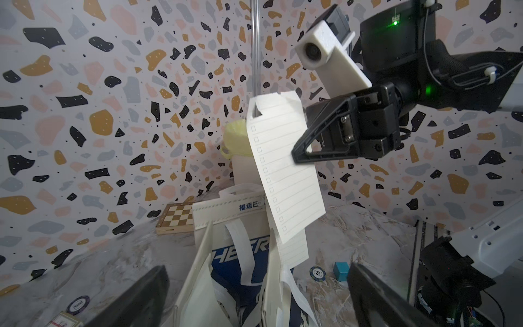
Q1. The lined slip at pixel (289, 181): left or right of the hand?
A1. right

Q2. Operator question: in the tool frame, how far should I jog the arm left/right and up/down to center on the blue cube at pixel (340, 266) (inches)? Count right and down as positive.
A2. [7.9, 12.2]

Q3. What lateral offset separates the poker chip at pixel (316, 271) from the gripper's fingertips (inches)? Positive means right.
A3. 5.8

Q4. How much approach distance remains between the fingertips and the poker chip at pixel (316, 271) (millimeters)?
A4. 243

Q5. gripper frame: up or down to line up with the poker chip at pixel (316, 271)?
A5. down

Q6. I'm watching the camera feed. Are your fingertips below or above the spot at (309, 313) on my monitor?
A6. above

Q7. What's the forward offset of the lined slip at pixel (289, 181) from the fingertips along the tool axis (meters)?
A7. 0.099

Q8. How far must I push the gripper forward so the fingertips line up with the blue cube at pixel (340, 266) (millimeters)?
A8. 237

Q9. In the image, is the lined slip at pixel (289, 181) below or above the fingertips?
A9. above

